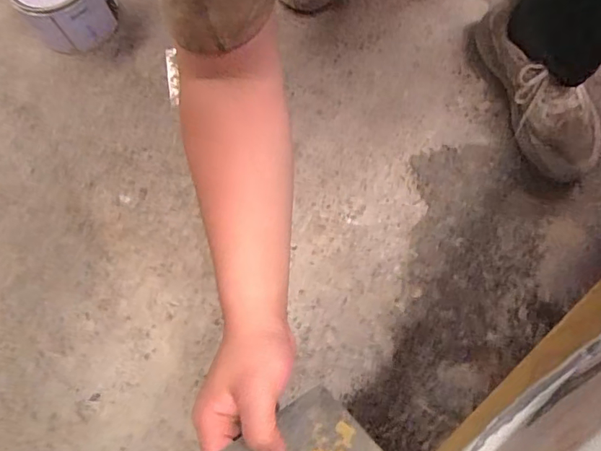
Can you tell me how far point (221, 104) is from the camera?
0.423m

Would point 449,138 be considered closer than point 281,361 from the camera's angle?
No

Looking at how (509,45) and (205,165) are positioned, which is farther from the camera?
(509,45)

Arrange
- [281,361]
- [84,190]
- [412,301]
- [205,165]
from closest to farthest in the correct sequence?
[281,361] < [205,165] < [412,301] < [84,190]

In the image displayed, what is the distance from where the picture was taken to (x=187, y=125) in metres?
0.431

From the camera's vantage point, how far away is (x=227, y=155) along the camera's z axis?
0.412 metres

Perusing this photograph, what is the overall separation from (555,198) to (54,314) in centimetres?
72.2

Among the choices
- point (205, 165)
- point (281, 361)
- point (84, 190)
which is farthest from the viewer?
point (84, 190)

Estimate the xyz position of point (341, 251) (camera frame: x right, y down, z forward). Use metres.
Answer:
(0.058, 0.036, 0.653)

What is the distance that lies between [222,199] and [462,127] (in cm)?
44.5

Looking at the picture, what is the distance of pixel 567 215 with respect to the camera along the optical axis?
2.165ft

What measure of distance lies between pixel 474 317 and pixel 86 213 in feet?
1.854

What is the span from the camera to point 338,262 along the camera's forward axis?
64.9 cm

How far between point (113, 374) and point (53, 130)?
375 millimetres

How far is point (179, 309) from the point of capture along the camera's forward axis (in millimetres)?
647

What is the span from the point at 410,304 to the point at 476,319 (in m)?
0.091

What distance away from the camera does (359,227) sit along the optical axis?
0.662 m

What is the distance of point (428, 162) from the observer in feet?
2.259

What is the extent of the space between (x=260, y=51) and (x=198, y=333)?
0.376 m

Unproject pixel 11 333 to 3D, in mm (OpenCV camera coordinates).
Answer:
(-396, 149, 657)

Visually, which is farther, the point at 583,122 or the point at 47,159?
the point at 47,159

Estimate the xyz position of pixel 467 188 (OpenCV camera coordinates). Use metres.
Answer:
(0.243, -0.053, 0.675)

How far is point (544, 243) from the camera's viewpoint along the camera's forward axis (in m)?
0.652
